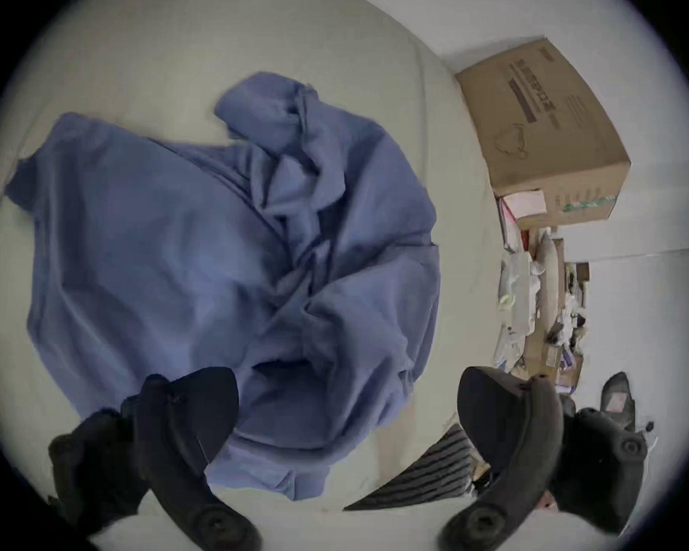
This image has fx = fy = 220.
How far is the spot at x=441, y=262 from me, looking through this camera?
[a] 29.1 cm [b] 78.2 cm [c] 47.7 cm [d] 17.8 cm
a
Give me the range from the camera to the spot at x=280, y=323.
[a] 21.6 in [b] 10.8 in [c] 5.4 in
c
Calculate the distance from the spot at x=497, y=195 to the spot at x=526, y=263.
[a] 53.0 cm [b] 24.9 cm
b
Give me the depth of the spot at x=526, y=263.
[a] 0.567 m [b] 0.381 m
a
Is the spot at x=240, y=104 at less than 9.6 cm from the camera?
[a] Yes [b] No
b
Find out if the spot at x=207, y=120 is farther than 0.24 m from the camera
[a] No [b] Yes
a
